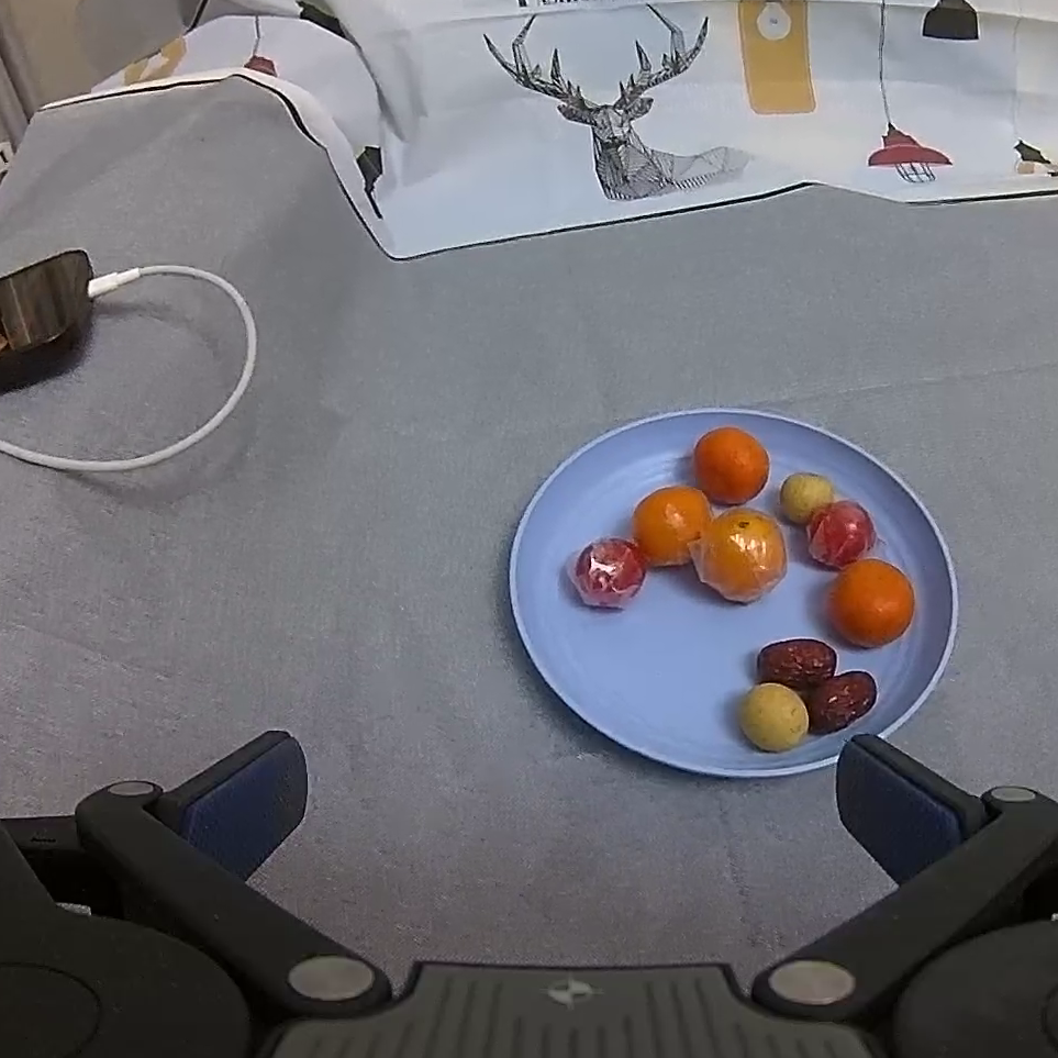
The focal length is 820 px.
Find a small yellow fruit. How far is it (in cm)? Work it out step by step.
Pixel: (775, 720)
Edges: (748, 692), (798, 742)
Span in pixels = sqrt((798 - 748)^2 + (742 - 692)^2) = 71 px
Real span: about 2.8 cm
Depth = focal length * real span / span in pixels = 820 * 2.8 / 71 = 32.3 cm
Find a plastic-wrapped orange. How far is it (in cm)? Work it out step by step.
Pixel: (738, 556)
Edges: (705, 525), (779, 581)
Span in pixels = sqrt((779 - 705)^2 + (581 - 525)^2) = 93 px
Real span: about 4.0 cm
Depth = focal length * real span / span in pixels = 820 * 4.0 / 93 = 35.3 cm
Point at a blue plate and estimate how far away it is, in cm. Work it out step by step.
Pixel: (658, 675)
Edges: (510, 593), (956, 593)
Span in pixels = 956 - 510 = 446 px
Real span: about 19.8 cm
Depth = focal length * real span / span in pixels = 820 * 19.8 / 446 = 36.4 cm
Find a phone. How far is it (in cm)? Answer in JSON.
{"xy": [18, 327], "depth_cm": 25.8}
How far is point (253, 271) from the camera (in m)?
0.37
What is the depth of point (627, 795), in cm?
31.1
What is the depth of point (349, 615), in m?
0.34
